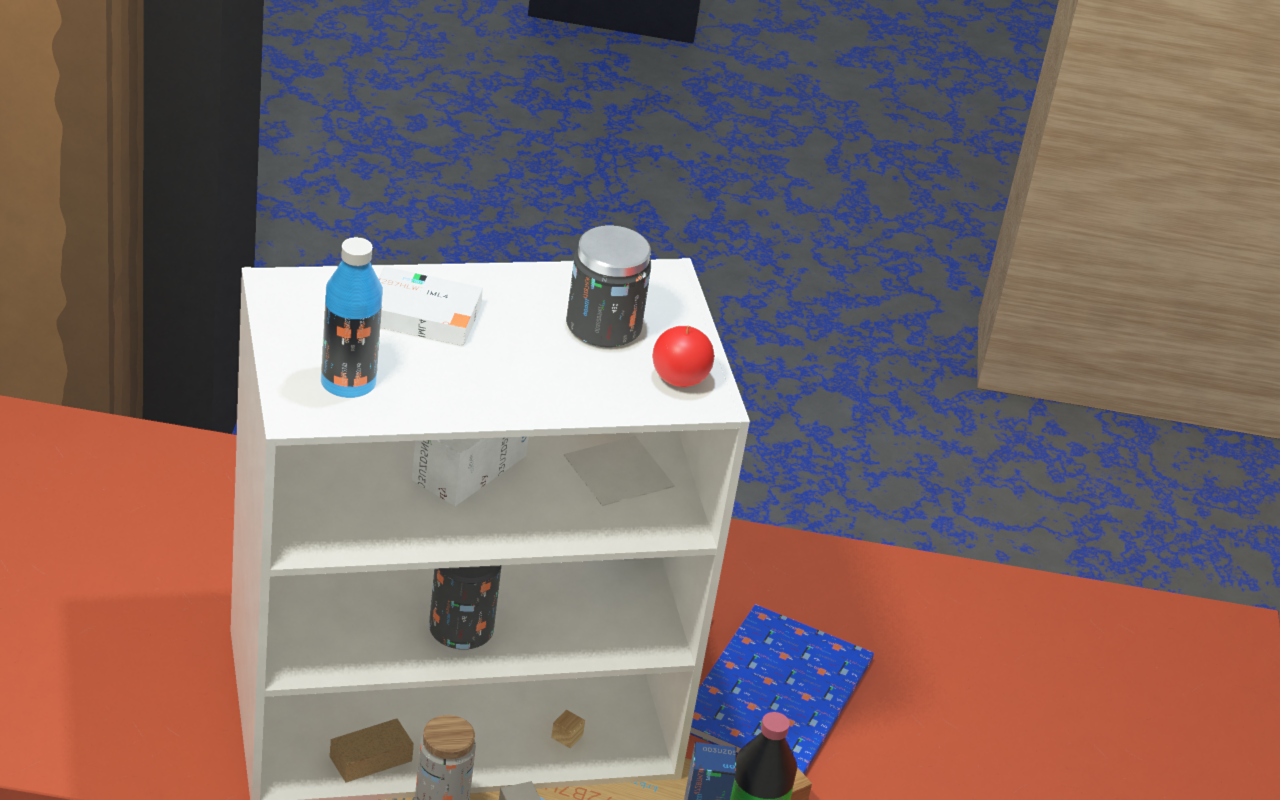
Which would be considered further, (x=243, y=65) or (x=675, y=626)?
(x=243, y=65)

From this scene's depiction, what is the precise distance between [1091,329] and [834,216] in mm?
707

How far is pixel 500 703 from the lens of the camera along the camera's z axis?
10.128 feet

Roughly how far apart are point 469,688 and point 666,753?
252 millimetres

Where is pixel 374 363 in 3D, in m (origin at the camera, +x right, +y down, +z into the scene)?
(-0.273, -0.038, 2.642)

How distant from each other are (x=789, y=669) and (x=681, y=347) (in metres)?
0.648

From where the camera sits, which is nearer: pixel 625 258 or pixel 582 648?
pixel 625 258

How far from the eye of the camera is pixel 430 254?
491.4 centimetres

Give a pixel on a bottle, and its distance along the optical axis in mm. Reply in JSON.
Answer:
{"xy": [352, 323], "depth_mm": 2590}

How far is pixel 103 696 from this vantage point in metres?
3.033

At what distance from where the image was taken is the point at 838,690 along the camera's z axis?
3.173 metres

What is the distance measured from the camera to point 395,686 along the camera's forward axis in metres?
2.845

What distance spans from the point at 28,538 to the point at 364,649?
588 millimetres

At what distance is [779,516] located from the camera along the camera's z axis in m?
4.439

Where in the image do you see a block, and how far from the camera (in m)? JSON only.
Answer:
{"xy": [568, 728], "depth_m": 3.030}

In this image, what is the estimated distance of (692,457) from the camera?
2.899m

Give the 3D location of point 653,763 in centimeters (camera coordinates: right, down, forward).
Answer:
(1.6, 43.0, 304.1)

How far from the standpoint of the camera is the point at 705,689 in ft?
10.321

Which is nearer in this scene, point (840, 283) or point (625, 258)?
point (625, 258)
